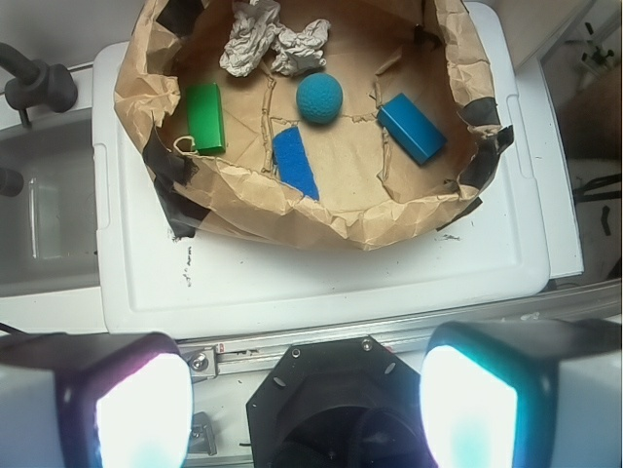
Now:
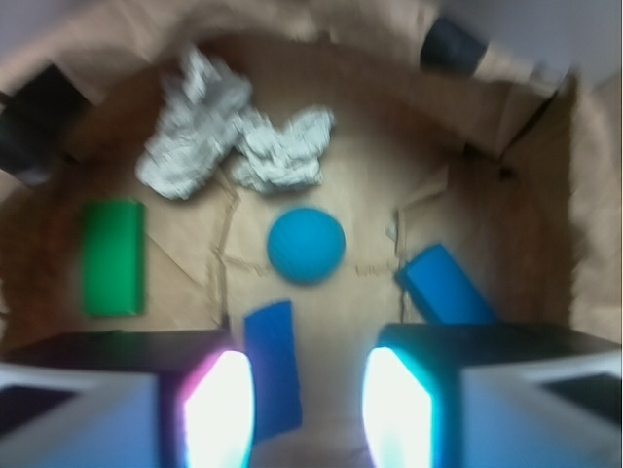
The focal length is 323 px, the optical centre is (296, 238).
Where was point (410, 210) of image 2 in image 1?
[381, 76]
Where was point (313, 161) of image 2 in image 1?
[319, 49]
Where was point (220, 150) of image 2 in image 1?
[264, 43]
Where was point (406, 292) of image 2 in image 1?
[385, 130]
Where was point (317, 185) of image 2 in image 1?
[323, 68]
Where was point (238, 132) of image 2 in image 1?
[273, 33]
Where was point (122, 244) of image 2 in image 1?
[209, 108]
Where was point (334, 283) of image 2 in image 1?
[338, 127]
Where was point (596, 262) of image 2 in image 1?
[453, 43]
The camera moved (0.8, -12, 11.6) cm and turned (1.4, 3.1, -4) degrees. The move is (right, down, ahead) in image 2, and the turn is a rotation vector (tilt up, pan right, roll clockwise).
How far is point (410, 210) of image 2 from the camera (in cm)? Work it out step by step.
Match in image 1: (381, 76)
Lens distortion: small
Without the rotation = (381, 76) rotated by (-1.4, -3.1, 4) degrees = (372, 93)
Shift in y = 93 - 210 = -117 px
Pixels from centre = 93 - 238 = -145 px
Depth = (focal length · move down - pixels from centre · move ahead) / shift = (323 · (-12) - (-145) · 11.6) / (-117) = (-3876 - (-1682)) / (-117) = -2194 / (-117) = 18.8 cm
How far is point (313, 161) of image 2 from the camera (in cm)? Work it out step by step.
Match in image 1: (319, 49)
Lens distortion: small
Without the rotation = (319, 49) rotated by (-1.4, -3.1, 4) degrees = (314, 61)
Shift in y = 61 - 161 = -100 px
Pixels from centre = 61 - 238 = -177 px
Depth = (focal length · move down - pixels from centre · move ahead) / shift = (323 · (-12) - (-177) · 11.6) / (-100) = (-3876 - (-2053.2)) / (-100) = -1822.8 / (-100) = 18.2 cm
